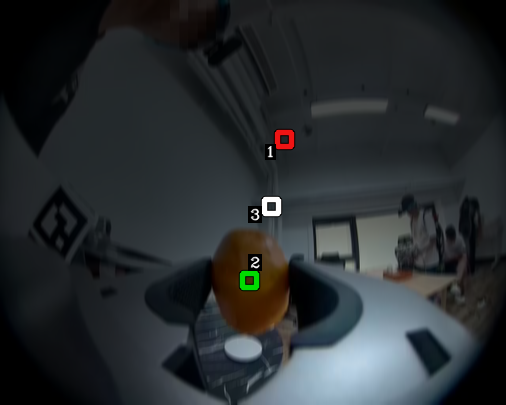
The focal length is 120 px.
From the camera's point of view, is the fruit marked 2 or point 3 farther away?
Point 3
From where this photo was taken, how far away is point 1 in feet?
7.7 feet
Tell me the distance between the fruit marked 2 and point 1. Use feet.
9.0 feet
